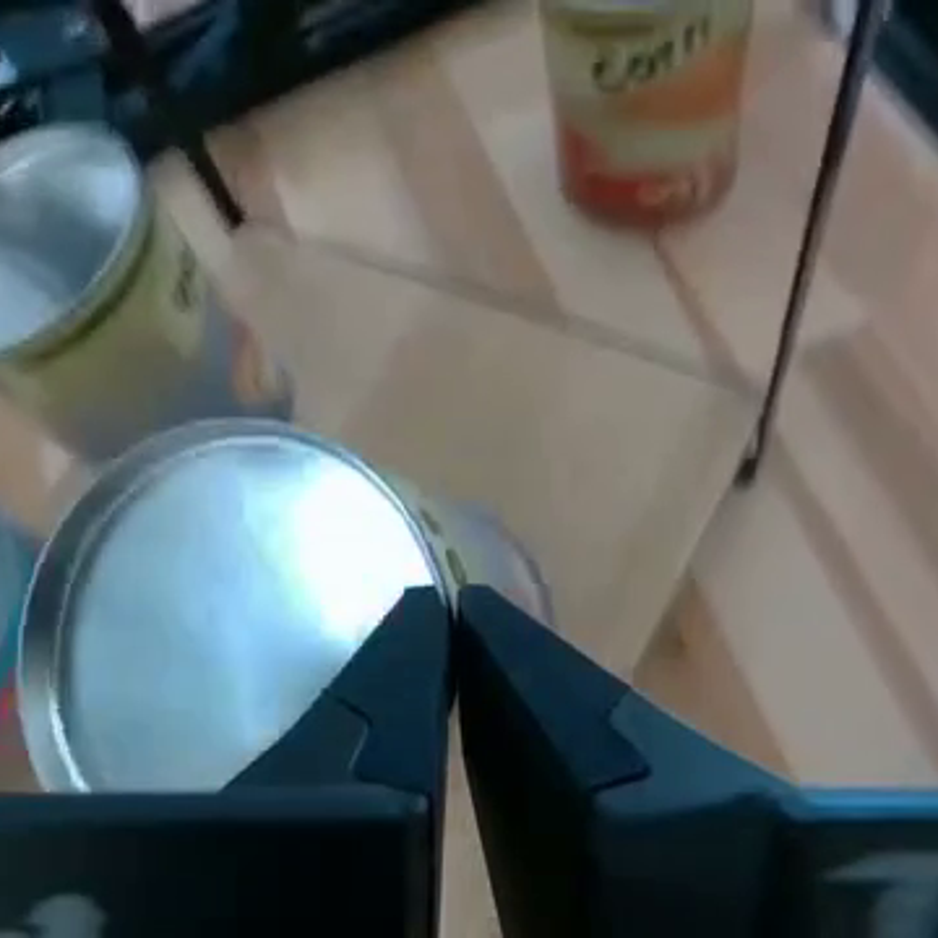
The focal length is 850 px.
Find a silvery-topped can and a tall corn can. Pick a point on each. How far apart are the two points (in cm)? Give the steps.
Silvery-topped can: at (45, 277), depth ~ 17.4 cm
Tall corn can: at (642, 53), depth ~ 22.2 cm
Difference across the image ~ 15.6 cm
Depth difference = 22.2 - 17.4 = 4.8 cm
Straight-line distance = sqrt(difference across the image**2 + depth difference**2) = sqrt(15.6**2 + 4.8**2) = 16.3 cm
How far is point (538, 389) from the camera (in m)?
0.24
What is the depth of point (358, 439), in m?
0.25
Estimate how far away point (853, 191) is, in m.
0.28
